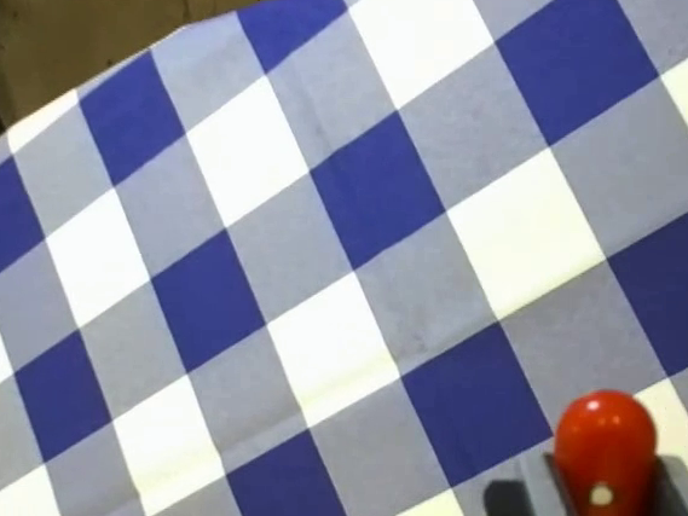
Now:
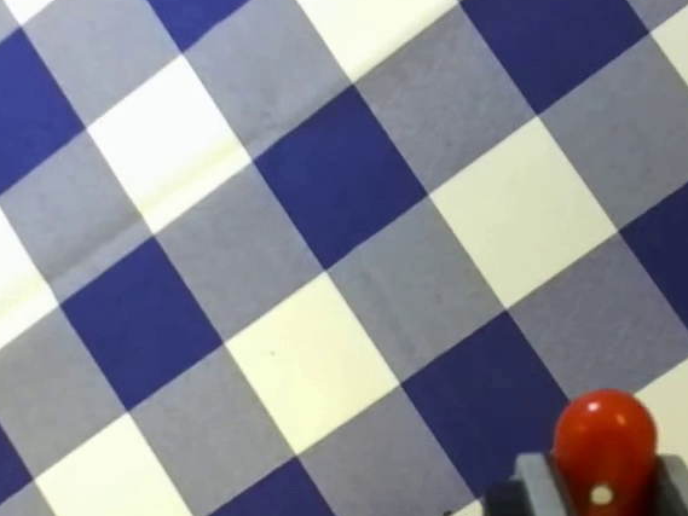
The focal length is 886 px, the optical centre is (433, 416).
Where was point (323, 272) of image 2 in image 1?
[448, 489]
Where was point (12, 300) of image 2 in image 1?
[189, 463]
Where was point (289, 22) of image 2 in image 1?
[450, 256]
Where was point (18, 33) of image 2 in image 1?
[223, 234]
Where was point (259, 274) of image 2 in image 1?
[393, 481]
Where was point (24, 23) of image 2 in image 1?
[229, 226]
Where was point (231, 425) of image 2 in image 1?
out of view
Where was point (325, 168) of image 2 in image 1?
[463, 394]
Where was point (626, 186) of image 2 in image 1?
out of view
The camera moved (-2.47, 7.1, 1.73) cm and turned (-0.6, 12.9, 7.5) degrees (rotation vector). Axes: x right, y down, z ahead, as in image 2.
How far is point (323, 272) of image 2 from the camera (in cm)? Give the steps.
Match in image 1: (448, 489)
Lens distortion: small
Corrected for the turn = (448, 489) rotated by (0.6, -12.9, -7.5) degrees = (256, 492)
Shift in y = 492 - 272 = 220 px
Pixels from centre = 492 - 416 = 76 px
Depth = (focal length * move down - pixels from centre * move ahead) / shift = (886 * 7.1 - 76 * 1.73) / 220 = (6290.6 - 131.48) / 220 = 6159.12 / 220 = 28.0 cm
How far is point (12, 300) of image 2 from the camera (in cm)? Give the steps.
Match in image 1: (189, 463)
Lens distortion: small
Corrected for the turn = (189, 463) rotated by (0.6, -12.9, -7.5) degrees = (-34, 506)
Shift in y = 506 - 300 = 206 px
Pixels from centre = 506 - 416 = 90 px
Depth = (focal length * move down - pixels from centre * move ahead) / shift = (886 * 7.1 - 90 * 1.73) / 206 = (6290.6 - 155.7) / 206 = 6134.9 / 206 = 29.8 cm
